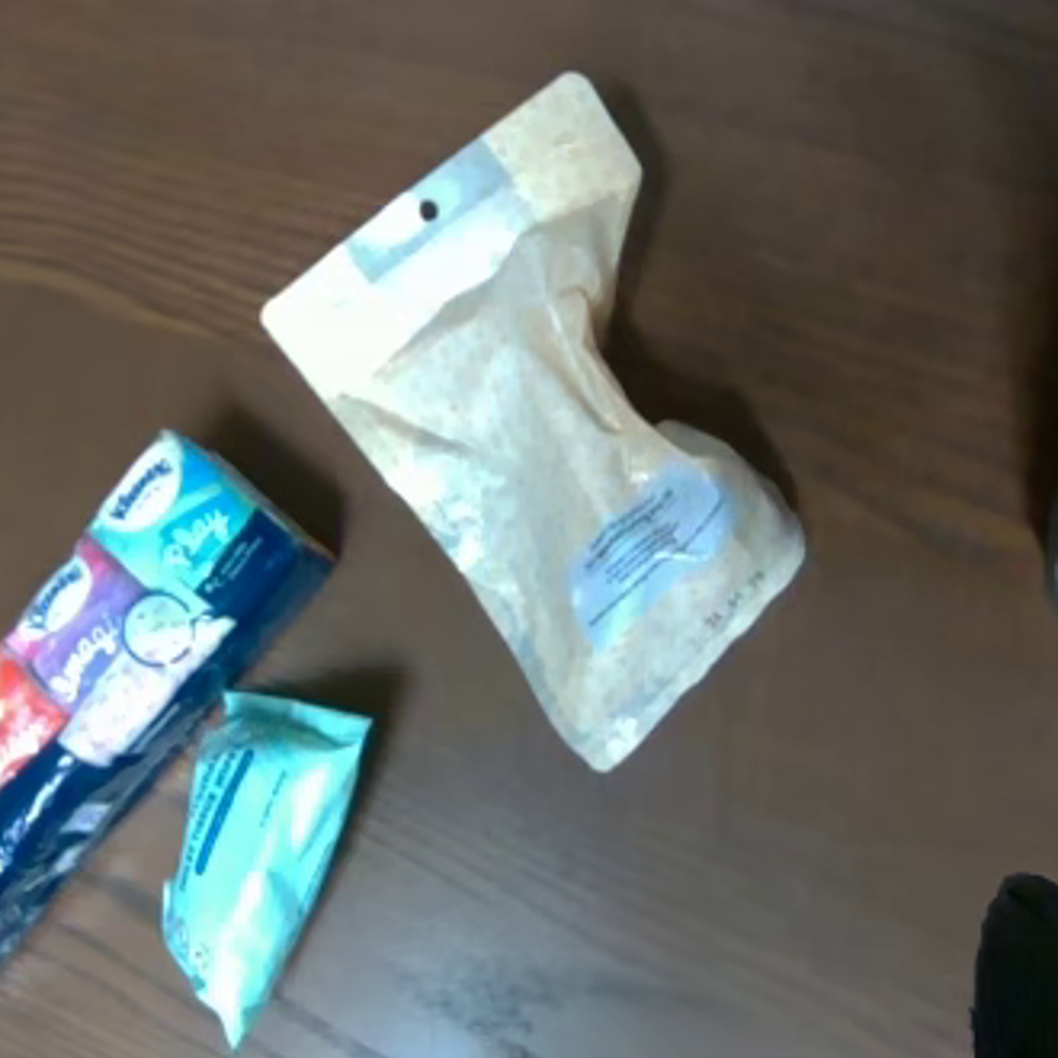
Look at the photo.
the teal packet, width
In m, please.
0.050 meters.

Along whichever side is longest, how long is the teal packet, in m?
0.112 meters.

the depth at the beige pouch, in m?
0.357 meters.

